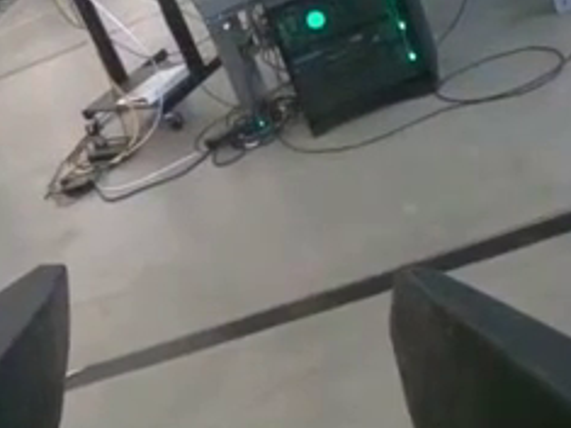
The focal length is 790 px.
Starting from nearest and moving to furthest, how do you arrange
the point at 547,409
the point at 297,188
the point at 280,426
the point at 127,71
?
1. the point at 547,409
2. the point at 280,426
3. the point at 297,188
4. the point at 127,71

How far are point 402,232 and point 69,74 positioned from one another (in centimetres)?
319.0

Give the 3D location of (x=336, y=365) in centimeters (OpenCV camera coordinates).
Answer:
(10.7, 34.0, 183.5)

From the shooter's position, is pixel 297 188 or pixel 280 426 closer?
pixel 280 426

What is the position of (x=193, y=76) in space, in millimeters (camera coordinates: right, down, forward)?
(-421, -618, 3490)

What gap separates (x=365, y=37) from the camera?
2.754m

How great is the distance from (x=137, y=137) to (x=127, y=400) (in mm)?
1674

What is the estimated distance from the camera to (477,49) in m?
2.937

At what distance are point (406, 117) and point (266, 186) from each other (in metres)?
0.522

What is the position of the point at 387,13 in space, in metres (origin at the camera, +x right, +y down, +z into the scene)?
(0.339, -0.686, 2.719)

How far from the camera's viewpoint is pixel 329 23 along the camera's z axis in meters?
2.722

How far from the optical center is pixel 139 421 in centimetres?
190.0

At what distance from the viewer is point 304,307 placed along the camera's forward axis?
2.046 meters

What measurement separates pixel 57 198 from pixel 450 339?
3291 mm

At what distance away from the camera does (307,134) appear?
9.401ft

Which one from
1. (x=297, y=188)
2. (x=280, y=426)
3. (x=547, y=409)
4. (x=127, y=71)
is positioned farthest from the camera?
(x=127, y=71)

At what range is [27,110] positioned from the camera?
4478 millimetres

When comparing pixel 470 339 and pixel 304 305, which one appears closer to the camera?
pixel 470 339

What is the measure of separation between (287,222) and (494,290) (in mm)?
750

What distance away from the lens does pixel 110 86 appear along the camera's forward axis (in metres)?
4.245

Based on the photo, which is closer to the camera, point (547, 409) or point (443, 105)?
point (547, 409)

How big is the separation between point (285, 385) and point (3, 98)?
3.706 m

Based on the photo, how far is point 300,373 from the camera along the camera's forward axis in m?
1.849
